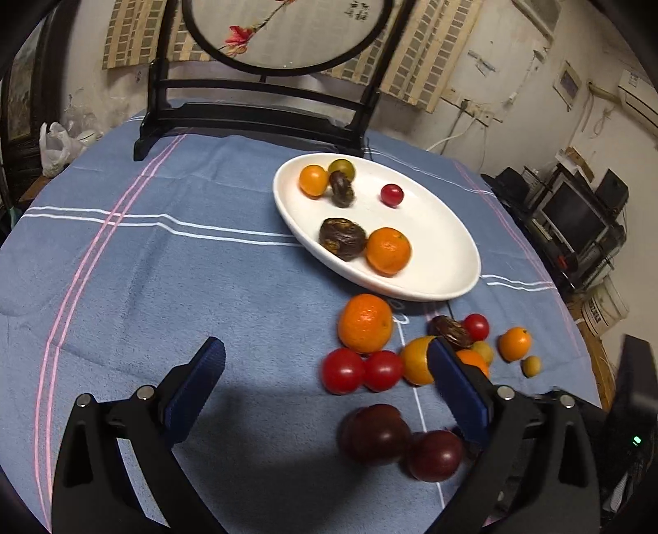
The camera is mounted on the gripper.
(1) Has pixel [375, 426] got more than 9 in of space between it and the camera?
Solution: No.
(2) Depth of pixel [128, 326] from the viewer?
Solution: Close to 5.3 in.
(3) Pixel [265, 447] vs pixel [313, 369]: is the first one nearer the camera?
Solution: Yes.
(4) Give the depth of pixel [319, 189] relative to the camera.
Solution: Estimated at 10.9 in.
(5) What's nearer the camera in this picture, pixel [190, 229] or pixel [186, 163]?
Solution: Pretty sure it's pixel [190, 229].
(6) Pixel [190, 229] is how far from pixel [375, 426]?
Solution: That's roughly 8.5 in.
